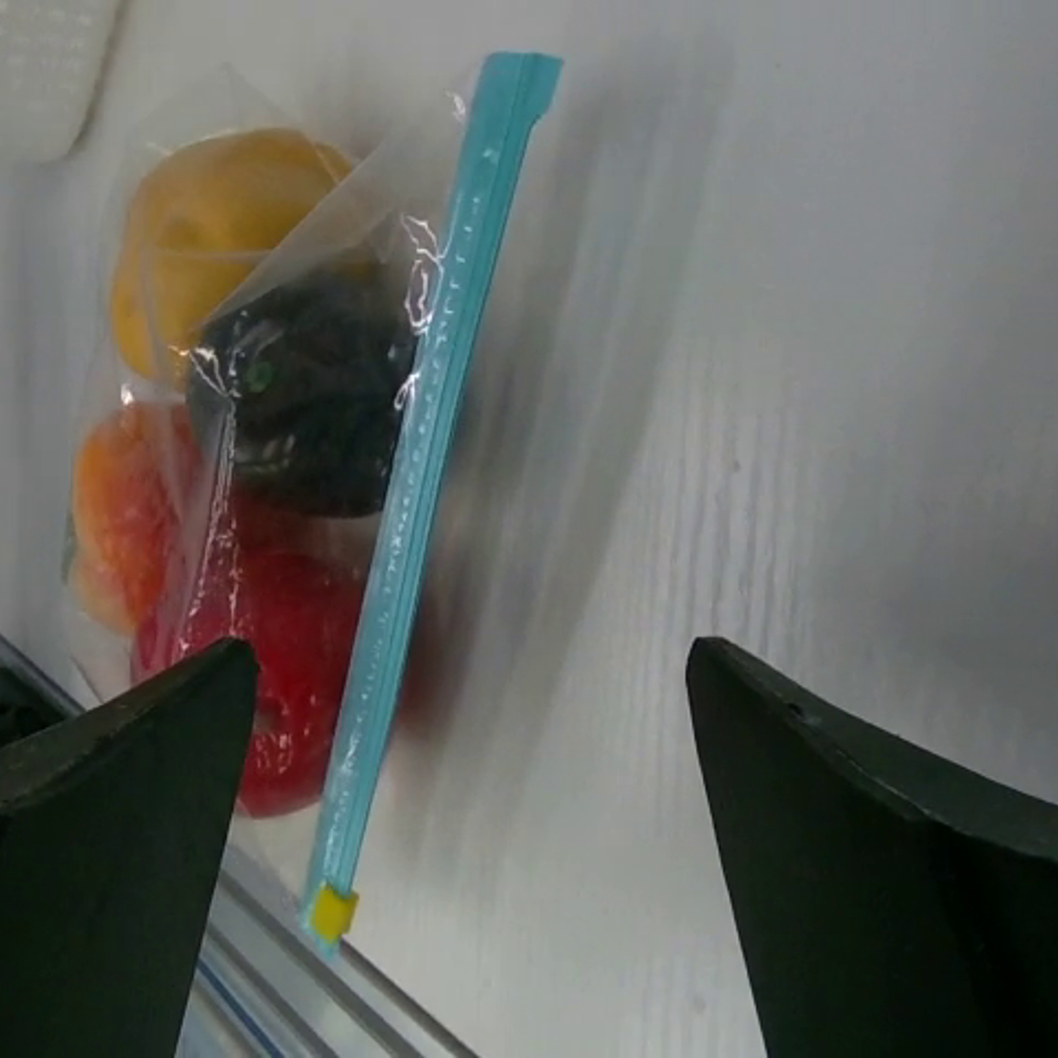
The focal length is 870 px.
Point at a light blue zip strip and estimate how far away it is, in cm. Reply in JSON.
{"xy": [519, 82], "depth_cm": 16.4}
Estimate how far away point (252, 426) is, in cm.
21.2
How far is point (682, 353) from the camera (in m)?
0.182
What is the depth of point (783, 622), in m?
0.169
